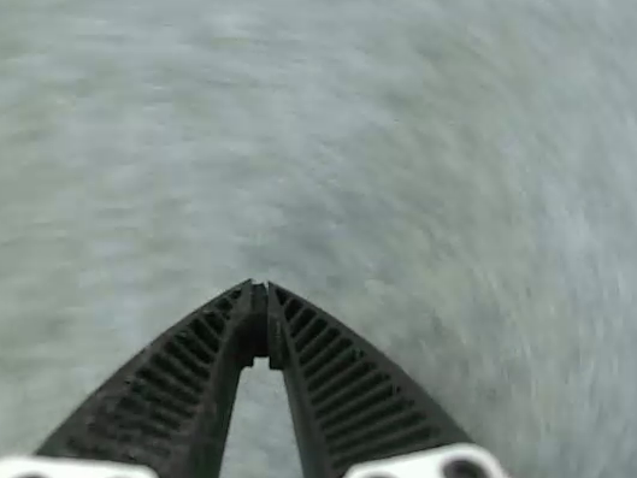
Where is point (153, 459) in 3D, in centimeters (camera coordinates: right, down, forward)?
(-2.4, 3.2, 8.1)

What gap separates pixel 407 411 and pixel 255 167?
0.414 feet

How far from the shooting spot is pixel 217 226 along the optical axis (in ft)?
0.631

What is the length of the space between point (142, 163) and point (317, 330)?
0.109 meters

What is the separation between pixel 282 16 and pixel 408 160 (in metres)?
0.076

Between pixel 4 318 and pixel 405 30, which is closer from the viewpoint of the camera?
pixel 4 318

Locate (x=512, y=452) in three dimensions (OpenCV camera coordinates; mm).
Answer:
(65, 72, 190)

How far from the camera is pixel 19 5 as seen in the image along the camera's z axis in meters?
0.200

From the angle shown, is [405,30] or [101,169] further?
[405,30]

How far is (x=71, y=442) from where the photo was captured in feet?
0.270

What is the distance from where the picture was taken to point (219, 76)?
20.5 cm

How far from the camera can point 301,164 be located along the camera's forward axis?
0.202 m

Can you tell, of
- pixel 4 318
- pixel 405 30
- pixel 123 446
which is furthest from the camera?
pixel 405 30

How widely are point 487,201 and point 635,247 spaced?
0.060 metres

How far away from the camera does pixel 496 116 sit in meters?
0.219

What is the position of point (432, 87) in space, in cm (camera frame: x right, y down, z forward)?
(4.5, -6.0, 21.7)

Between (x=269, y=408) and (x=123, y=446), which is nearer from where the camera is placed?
(x=123, y=446)

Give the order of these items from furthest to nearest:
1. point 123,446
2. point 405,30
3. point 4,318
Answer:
point 405,30, point 4,318, point 123,446

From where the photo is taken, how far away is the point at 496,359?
0.645 ft

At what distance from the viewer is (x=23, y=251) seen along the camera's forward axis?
18.1 centimetres

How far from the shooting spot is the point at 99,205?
0.188m

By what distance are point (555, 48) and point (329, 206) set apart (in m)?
0.120

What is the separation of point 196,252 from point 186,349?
8.6cm
